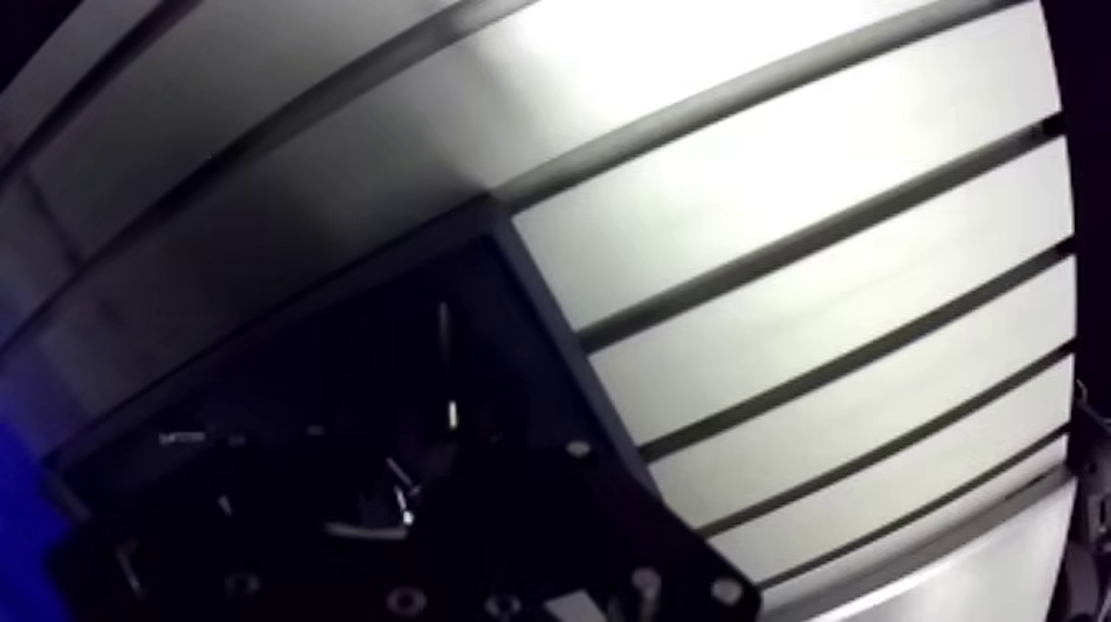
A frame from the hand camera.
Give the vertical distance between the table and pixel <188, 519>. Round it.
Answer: roughly 9 cm
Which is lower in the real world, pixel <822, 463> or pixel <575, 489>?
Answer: pixel <822, 463>
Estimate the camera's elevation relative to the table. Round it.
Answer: roughly 17 cm
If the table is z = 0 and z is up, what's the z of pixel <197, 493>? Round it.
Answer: roughly 8 cm
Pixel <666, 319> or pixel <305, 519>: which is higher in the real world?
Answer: pixel <305, 519>
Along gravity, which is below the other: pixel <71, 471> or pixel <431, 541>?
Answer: pixel <71, 471>
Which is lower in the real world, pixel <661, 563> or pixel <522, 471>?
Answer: pixel <522, 471>
